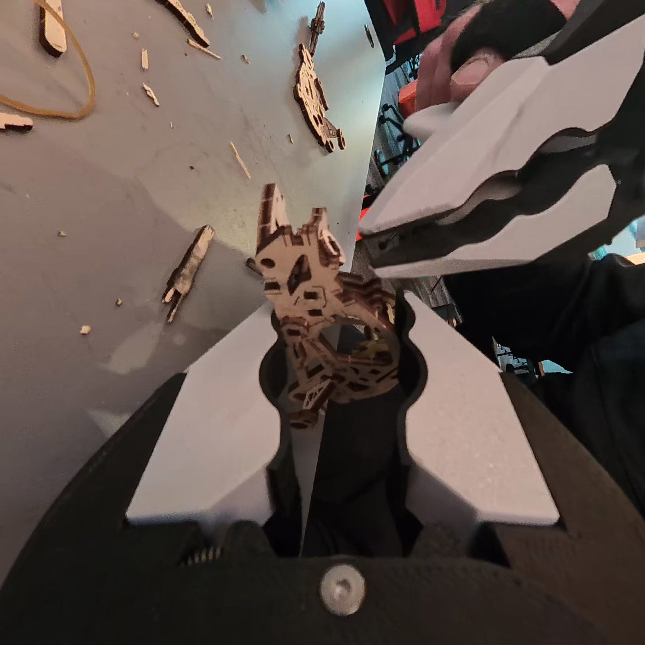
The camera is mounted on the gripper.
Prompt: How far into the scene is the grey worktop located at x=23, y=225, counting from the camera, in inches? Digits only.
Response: 4.8

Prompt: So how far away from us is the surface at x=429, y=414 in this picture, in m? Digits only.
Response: 0.078

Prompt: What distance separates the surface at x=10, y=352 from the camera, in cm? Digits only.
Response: 11.0

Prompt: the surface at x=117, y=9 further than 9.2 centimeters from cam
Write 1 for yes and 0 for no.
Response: 1

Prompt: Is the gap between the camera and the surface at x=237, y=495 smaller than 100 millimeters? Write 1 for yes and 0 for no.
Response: 1

